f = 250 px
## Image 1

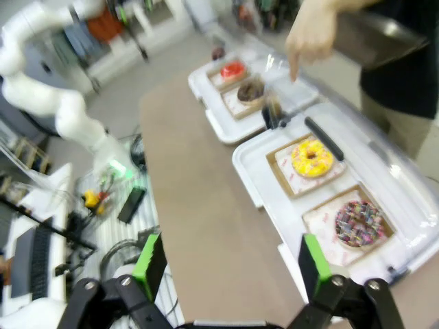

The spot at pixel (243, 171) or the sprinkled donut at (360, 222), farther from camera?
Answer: the spot at pixel (243, 171)
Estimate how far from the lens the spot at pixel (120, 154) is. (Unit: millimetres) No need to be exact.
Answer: 965mm
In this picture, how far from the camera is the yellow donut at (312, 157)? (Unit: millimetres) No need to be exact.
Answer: 525mm
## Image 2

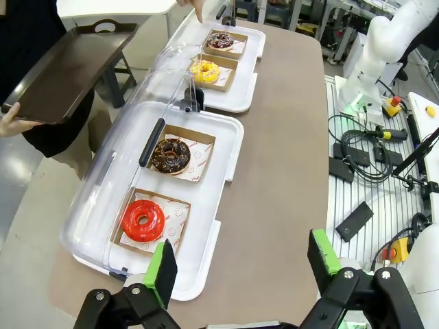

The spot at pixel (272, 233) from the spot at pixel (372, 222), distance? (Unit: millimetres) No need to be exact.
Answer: 426mm
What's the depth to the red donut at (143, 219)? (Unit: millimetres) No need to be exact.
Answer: 512mm
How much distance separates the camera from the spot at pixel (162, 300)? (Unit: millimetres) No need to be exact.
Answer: 107mm
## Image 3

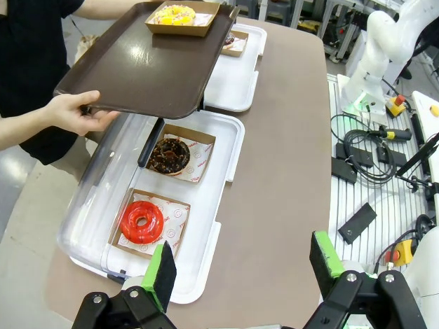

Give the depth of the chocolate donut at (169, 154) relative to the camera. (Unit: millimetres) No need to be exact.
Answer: 575mm
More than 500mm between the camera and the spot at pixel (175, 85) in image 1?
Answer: yes
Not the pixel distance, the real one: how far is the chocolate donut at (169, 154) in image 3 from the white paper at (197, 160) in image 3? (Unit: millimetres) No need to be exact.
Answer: 67mm
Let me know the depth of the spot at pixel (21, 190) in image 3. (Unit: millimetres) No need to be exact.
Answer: 1400mm
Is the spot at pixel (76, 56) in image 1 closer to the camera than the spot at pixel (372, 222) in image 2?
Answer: no
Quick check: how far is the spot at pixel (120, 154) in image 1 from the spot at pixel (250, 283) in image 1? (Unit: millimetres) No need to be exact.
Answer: 752mm
